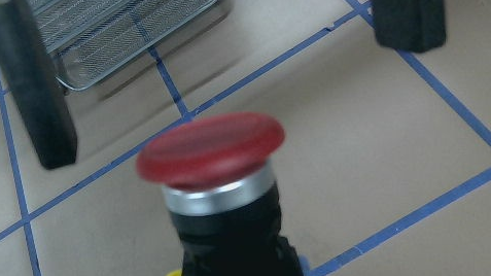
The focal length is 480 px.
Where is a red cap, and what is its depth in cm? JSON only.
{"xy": [205, 153], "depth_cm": 11.0}
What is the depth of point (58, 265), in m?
0.549
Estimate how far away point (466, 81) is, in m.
0.470
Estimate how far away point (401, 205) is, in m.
0.439
